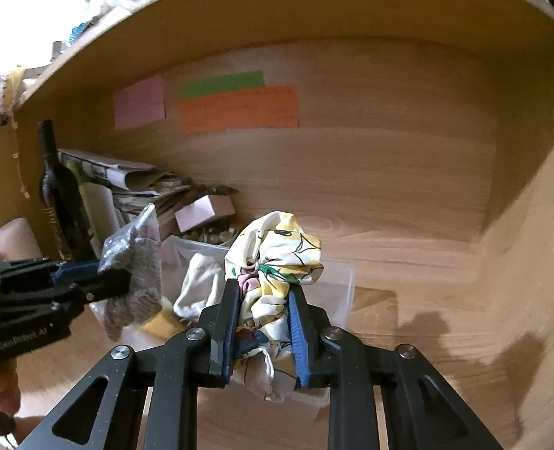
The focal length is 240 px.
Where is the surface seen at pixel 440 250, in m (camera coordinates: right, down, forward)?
(0.273, 0.041, 0.340)

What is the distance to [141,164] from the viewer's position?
1.162 ft

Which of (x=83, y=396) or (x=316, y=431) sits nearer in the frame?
(x=83, y=396)

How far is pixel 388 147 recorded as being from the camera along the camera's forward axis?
0.304 meters

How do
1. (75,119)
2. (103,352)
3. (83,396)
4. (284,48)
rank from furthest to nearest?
1. (75,119)
2. (284,48)
3. (103,352)
4. (83,396)

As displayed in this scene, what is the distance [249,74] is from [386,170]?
242 millimetres

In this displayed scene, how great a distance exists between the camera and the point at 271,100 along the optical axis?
32.1 cm

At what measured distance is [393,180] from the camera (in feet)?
1.057

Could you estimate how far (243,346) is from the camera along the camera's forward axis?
3.51 inches

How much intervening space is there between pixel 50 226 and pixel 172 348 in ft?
1.156

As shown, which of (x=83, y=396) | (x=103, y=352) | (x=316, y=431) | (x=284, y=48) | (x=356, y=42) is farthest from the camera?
(x=284, y=48)

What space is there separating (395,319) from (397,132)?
246mm

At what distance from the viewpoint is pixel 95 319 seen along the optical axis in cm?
26.5

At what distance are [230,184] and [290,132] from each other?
5.29 inches

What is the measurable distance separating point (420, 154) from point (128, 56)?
410mm

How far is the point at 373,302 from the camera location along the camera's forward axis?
0.987 ft

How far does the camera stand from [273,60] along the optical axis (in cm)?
29.1

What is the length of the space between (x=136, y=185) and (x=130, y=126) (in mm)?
172

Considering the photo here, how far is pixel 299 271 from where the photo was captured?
0.111m

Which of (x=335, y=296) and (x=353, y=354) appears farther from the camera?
(x=335, y=296)

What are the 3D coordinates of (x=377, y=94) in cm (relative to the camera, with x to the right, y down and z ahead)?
(13.8, -17.5, 27.6)

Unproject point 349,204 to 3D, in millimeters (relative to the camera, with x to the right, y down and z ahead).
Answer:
(110, -30, 359)

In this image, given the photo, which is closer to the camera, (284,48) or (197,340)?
(197,340)
